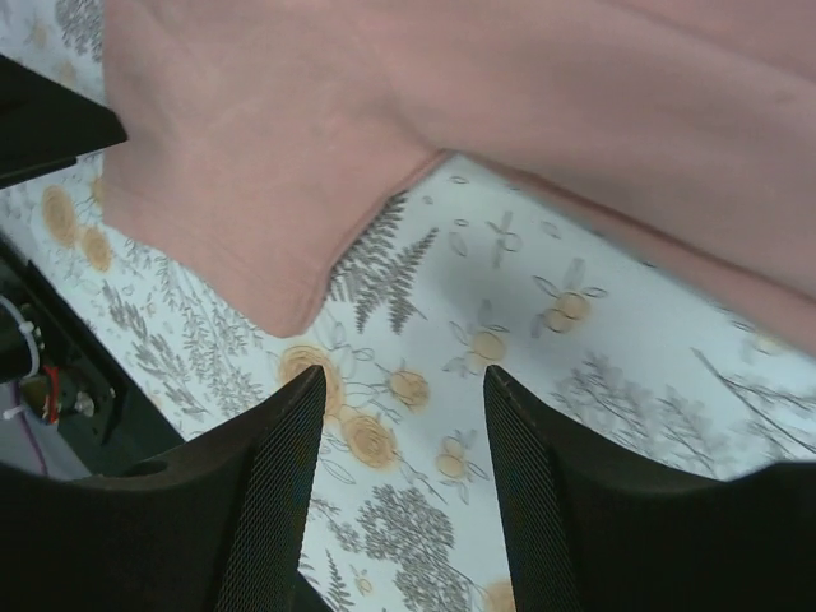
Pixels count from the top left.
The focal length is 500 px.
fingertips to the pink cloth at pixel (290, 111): 131 mm
